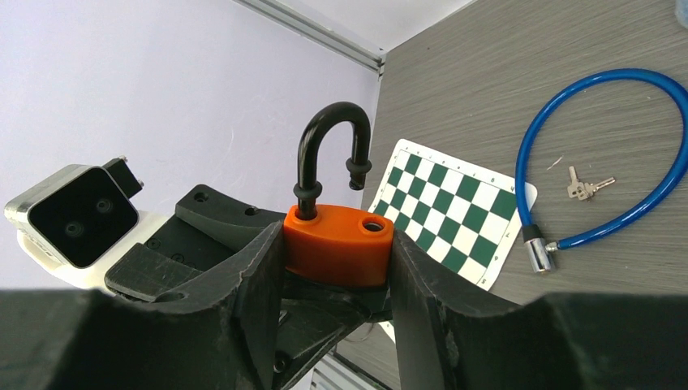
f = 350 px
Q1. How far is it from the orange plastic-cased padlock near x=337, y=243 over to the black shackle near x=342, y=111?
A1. 4.7 centimeters.

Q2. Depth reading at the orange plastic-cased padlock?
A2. 12.8 centimeters.

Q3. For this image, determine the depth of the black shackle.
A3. 11.9 centimeters.

